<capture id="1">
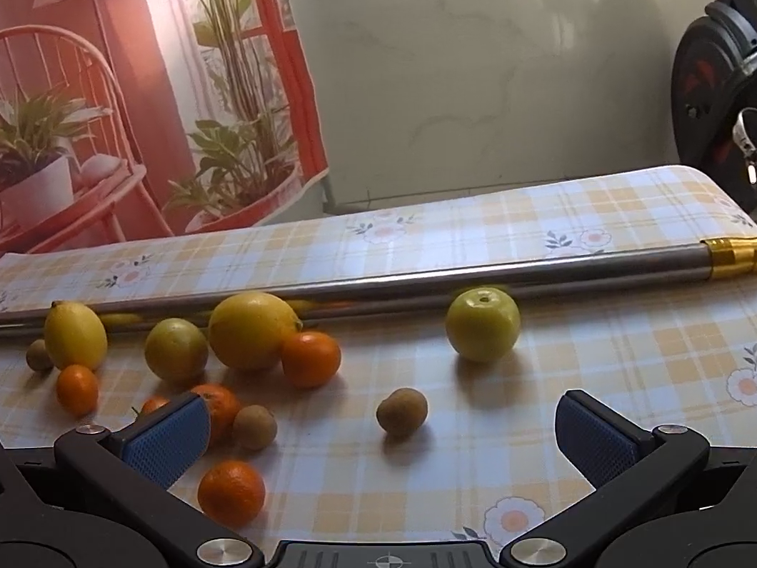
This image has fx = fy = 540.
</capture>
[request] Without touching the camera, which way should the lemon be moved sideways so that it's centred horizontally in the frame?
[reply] right
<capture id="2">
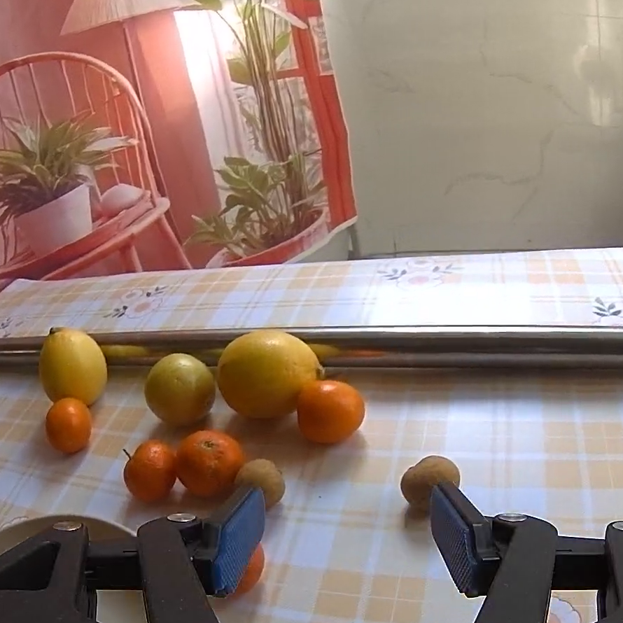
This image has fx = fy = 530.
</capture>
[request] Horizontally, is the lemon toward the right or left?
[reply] left
